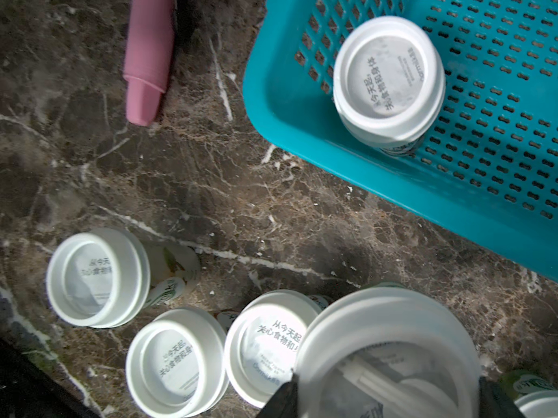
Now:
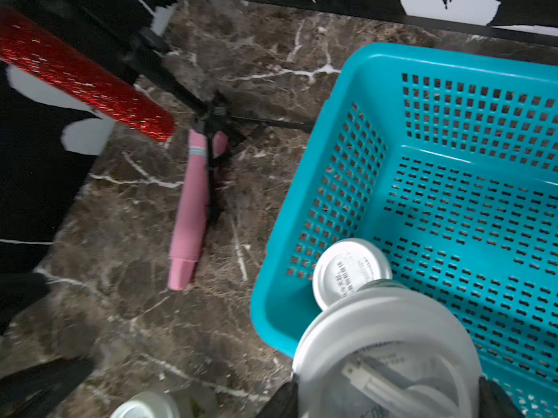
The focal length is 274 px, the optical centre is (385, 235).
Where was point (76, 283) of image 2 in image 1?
[1, 118]
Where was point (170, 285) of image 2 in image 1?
[129, 118]
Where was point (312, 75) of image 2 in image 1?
out of view
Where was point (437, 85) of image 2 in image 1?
out of view
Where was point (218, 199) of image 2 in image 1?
[189, 9]
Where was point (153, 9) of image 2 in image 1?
out of view
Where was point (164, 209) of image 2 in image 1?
[113, 21]
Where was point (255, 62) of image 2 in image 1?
out of view
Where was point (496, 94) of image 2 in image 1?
out of view
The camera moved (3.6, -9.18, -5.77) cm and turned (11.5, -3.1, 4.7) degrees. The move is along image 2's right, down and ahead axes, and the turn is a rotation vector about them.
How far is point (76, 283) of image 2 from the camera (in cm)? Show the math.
Match in image 1: (1, 118)
Lens distortion: small, but non-square pixels can throw off triangulation
Depth by eye ≈ 41.5 cm
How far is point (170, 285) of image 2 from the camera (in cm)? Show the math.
Match in image 1: (129, 118)
Lens distortion: small, but non-square pixels can throw off triangulation
Depth by eye ≈ 35.3 cm
